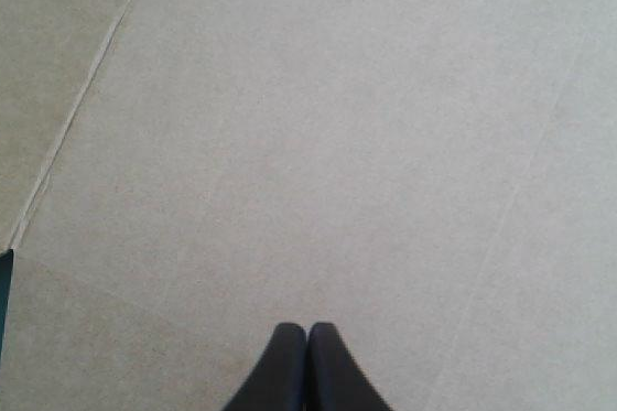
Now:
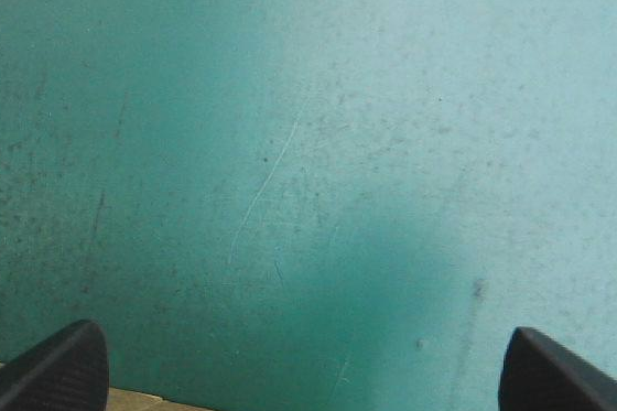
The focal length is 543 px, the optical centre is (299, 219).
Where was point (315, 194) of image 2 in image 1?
out of view
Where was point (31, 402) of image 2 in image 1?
on the gripper
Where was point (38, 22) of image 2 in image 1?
out of view
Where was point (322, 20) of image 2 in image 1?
out of view
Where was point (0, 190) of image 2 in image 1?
out of view
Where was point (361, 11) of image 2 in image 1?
out of view
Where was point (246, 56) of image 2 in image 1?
out of view
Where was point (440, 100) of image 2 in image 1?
out of view
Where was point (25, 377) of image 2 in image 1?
on the gripper
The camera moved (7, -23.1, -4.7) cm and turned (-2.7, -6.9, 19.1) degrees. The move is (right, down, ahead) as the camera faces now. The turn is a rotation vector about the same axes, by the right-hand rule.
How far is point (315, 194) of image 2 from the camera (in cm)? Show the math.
Same point in image 1: out of view, so can't triangulate
Depth by eye: about 26.7 cm
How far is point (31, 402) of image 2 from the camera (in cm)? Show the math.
Same point in image 1: it moves with the camera, so can't triangulate
Depth by eye: about 9.1 cm
